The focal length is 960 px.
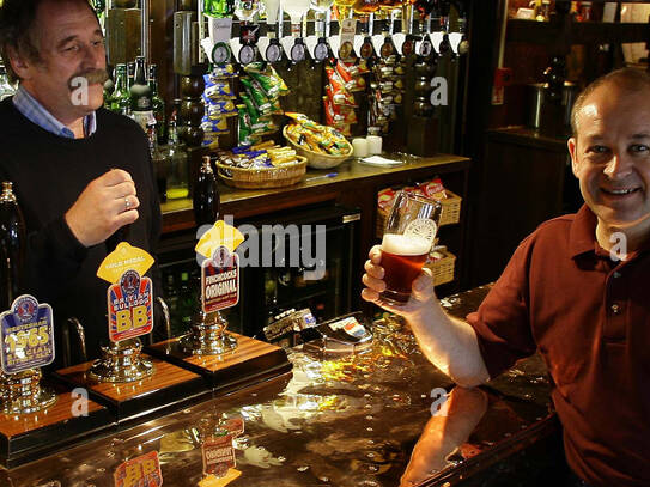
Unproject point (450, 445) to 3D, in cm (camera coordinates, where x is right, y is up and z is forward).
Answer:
(27, -44, 209)

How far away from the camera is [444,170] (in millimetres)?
5787

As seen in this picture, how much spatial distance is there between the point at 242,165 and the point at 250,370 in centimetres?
249

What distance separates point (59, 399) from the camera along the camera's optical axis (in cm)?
201

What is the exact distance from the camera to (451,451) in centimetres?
206

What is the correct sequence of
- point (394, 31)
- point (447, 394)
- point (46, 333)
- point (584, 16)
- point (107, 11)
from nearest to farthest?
point (46, 333), point (447, 394), point (107, 11), point (394, 31), point (584, 16)

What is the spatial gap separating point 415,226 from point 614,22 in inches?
227

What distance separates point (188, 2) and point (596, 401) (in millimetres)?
3350

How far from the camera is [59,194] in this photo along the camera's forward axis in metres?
2.64

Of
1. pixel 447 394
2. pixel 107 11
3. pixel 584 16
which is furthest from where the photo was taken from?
pixel 584 16

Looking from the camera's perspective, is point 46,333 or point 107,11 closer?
point 46,333

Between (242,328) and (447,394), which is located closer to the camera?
(447,394)

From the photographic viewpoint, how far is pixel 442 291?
6.20 m

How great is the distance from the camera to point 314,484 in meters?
1.86

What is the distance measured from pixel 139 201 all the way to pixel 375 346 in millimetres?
798

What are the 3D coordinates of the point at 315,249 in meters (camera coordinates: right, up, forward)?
(-0.05, -0.04, 4.94)

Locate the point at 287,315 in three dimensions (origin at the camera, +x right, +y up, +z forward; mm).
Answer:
(-109, -209, 2751)

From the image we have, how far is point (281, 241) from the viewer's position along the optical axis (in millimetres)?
4827

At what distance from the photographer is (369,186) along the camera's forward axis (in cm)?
523

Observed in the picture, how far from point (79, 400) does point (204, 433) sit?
279 millimetres

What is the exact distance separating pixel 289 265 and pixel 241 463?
2.99 meters

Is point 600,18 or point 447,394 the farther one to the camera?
point 600,18

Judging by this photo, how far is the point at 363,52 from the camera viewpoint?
5.68 meters
